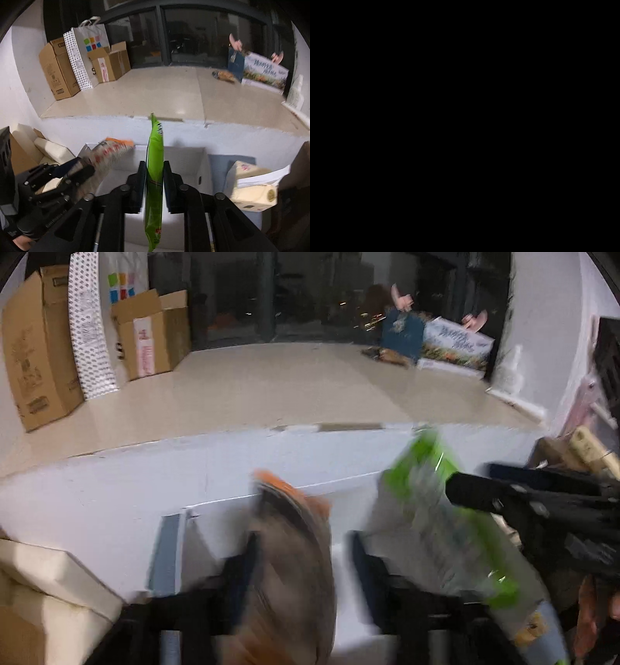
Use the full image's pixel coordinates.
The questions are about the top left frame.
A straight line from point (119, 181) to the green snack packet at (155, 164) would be 23.3 cm long.
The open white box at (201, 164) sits 23.0 cm from the camera.
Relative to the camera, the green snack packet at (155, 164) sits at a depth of 10.6 cm.
